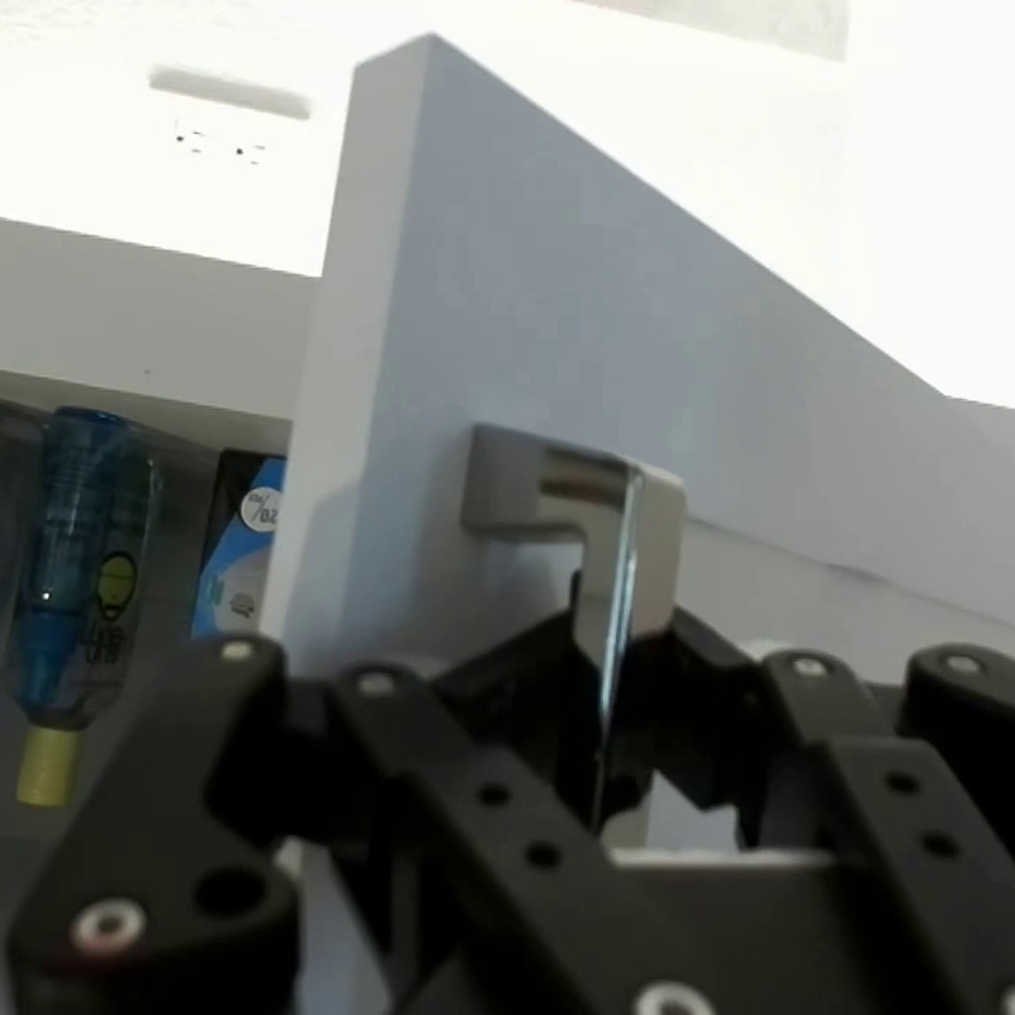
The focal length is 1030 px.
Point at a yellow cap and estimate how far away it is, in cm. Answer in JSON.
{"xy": [48, 763], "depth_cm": 49.8}
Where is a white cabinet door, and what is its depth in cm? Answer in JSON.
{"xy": [513, 310], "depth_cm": 17.5}
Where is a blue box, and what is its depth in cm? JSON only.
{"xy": [238, 564], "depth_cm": 37.3}
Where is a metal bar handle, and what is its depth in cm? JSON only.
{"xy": [653, 554], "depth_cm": 14.9}
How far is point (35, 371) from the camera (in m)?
0.39
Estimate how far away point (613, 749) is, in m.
0.10
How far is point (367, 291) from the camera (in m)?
0.16
